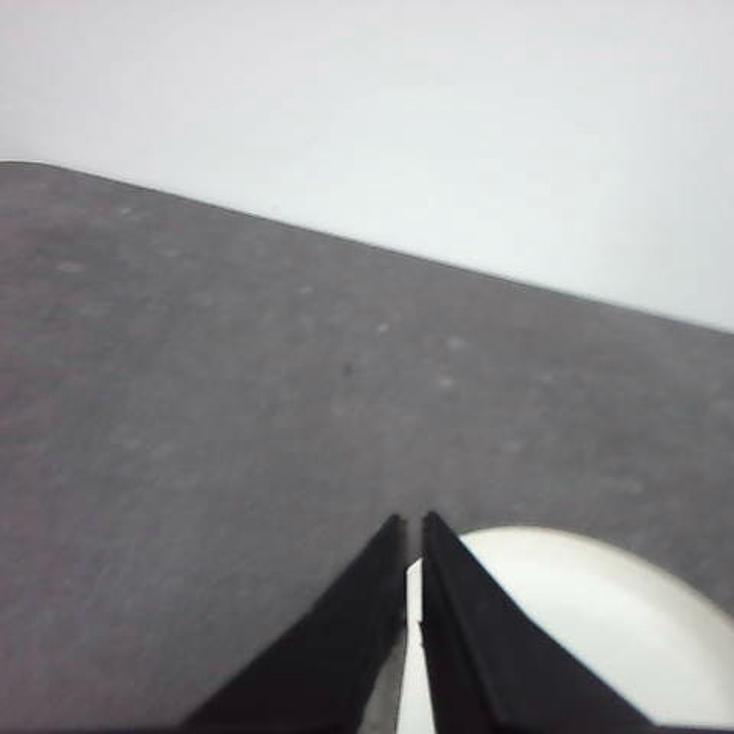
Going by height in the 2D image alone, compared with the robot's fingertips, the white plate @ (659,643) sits lower.
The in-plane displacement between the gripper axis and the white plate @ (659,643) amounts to 0.12m right and 0.18m down.
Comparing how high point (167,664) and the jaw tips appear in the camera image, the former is lower.
